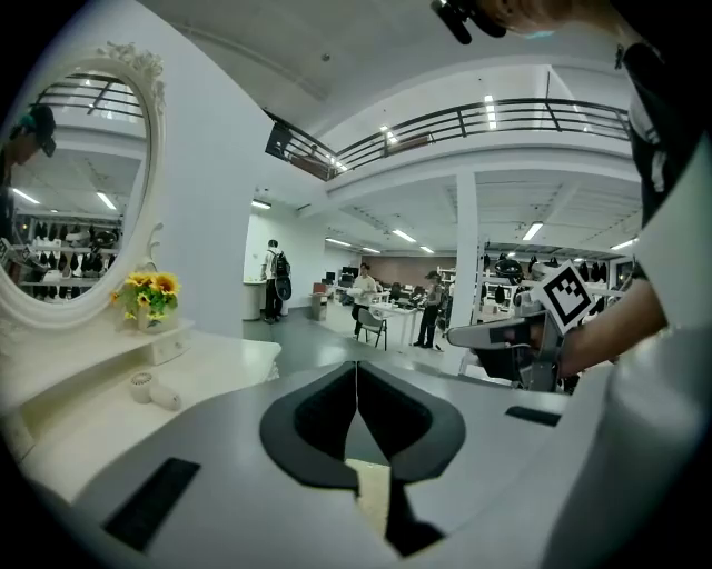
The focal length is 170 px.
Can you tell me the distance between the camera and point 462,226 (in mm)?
1639

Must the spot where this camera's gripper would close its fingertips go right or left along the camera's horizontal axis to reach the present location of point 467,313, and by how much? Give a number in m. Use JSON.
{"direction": "right", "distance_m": 1.194}

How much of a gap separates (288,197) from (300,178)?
2.079 ft

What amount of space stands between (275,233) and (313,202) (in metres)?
1.209

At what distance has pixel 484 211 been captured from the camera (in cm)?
272.4

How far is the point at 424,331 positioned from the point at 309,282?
312.5 centimetres

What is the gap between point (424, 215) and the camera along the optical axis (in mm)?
3577

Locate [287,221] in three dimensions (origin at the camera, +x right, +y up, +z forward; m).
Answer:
(-1.632, 1.453, 3.773)

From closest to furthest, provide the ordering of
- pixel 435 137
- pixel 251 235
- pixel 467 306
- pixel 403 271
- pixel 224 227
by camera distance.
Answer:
1. pixel 224 227
2. pixel 467 306
3. pixel 435 137
4. pixel 251 235
5. pixel 403 271

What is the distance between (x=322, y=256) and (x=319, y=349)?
309.5cm

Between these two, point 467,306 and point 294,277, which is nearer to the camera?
point 467,306

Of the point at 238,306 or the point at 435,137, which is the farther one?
the point at 435,137

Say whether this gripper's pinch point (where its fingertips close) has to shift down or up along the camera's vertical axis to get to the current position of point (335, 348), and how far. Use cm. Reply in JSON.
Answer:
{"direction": "down", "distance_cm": 89.2}

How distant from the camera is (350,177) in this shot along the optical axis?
2.572 metres

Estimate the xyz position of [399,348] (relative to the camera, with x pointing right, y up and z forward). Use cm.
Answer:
(83.0, -124.5, 295.6)

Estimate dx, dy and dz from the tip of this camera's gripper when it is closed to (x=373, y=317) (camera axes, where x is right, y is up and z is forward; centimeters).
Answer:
(28.6, -53.1, 260.4)

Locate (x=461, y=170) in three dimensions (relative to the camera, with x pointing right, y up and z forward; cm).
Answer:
(125.4, 132.3, 158.7)

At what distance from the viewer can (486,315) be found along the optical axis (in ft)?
5.377

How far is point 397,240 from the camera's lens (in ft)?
16.713

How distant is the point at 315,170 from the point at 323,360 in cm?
339.5

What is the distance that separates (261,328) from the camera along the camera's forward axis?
265.8cm

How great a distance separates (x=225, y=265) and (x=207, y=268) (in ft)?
0.320

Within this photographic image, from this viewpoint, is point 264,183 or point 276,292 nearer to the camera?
point 264,183

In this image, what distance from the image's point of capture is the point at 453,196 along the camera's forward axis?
255.2 cm

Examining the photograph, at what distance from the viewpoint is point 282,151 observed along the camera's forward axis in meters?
2.392

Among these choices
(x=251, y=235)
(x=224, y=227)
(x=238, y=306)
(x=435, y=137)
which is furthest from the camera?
(x=251, y=235)

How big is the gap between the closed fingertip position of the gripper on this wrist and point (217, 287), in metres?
0.897
